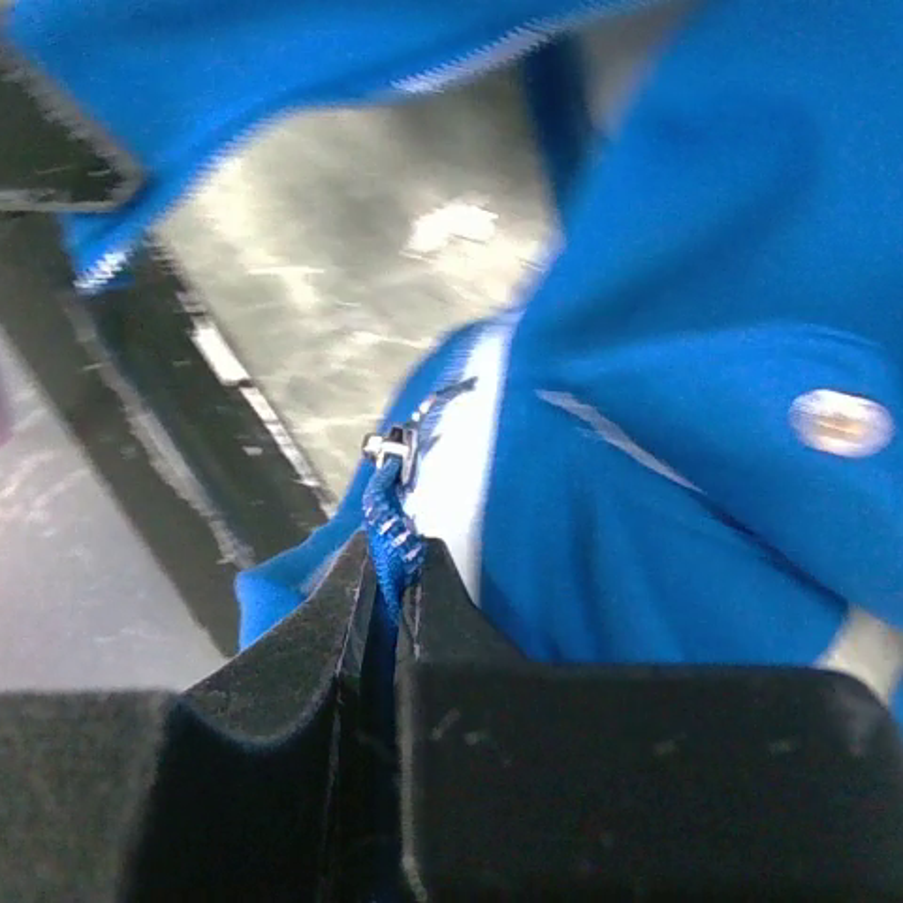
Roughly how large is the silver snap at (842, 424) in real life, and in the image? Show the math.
Physical size ≈ 2.4 cm
Endpoints: (790, 411), (890, 436)
Size in pixels = √((890 - 790)² + (436 - 411)²) = 103 px
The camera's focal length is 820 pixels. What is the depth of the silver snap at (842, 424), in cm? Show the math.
Depth = focal length × physical size / size in pixels = 820 × 2.4 / 103 = 19.1 cm
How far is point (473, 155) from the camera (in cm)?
30.1
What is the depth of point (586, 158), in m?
0.283
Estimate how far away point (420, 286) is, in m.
0.326
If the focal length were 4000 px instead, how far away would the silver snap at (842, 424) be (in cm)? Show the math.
Depth = focal length × physical size / size in pixels = 4000 × 2.4 / 103 = 93.2 cm
